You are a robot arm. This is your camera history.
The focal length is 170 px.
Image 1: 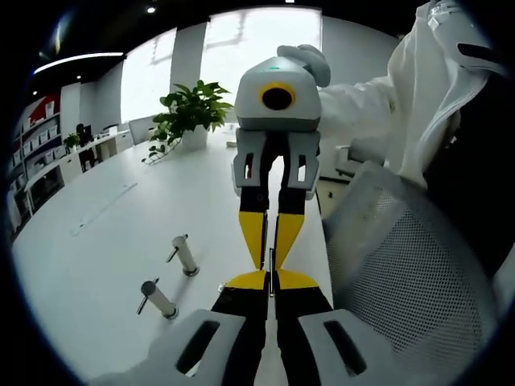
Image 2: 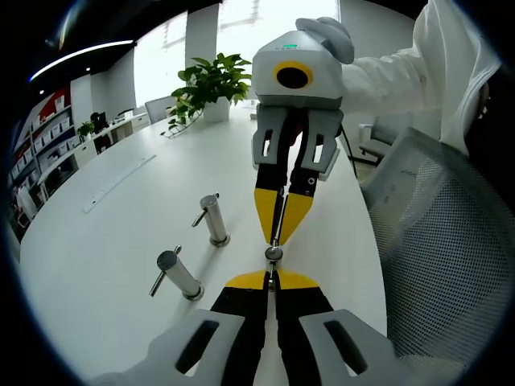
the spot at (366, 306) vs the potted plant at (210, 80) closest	the spot at (366, 306)
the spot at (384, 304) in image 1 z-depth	0.16 meters
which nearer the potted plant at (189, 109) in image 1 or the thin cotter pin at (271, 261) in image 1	the thin cotter pin
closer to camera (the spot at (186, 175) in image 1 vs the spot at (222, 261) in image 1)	the spot at (222, 261) in image 1
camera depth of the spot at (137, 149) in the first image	0.83 meters
